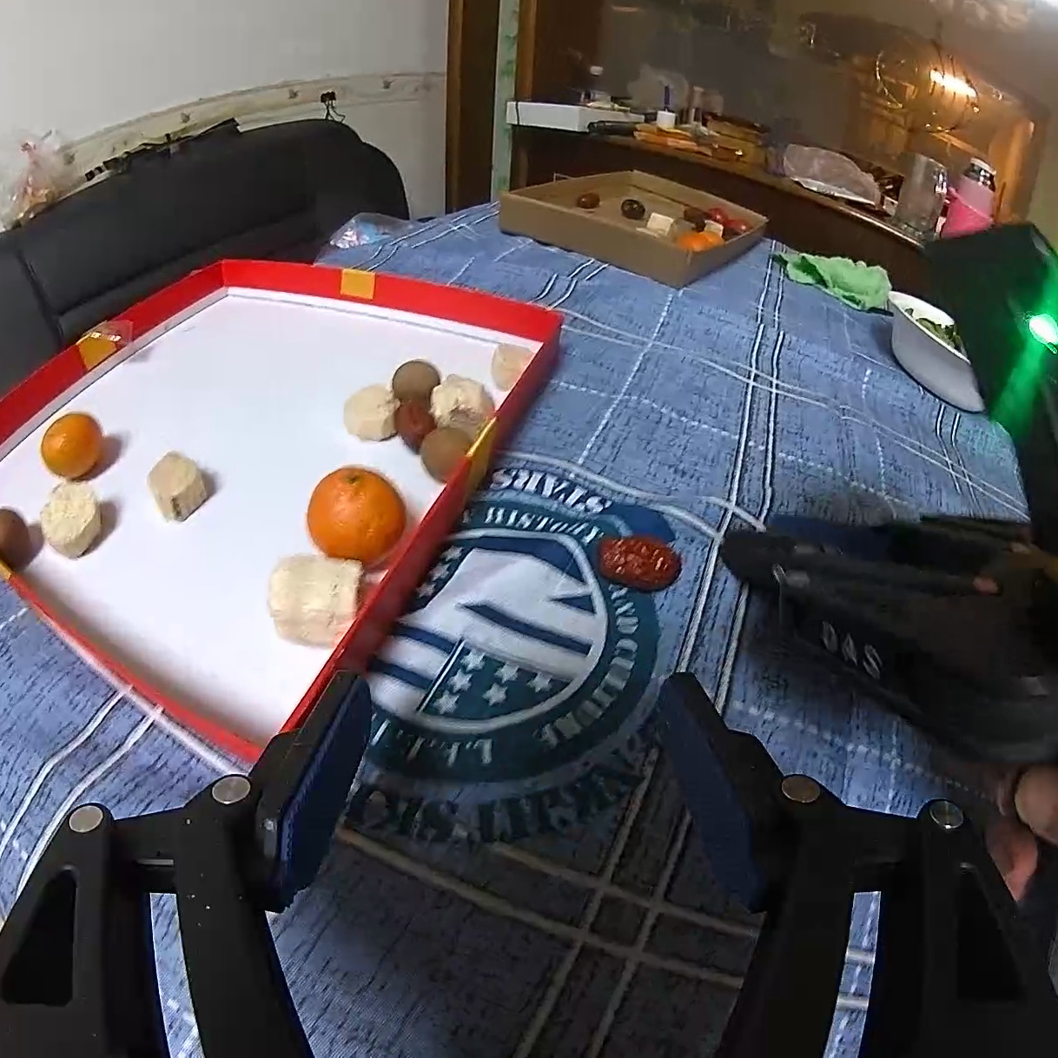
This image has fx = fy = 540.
Prompt: If someone behind the camera can't find the orange at (354, 519), should I say check to the right or left of the red date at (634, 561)?
Response: left

Prompt: As the camera sees it, on which side, left or right, is the red date free to be touched without a sideways swipe also catching the orange at (354, 519)?
Response: right

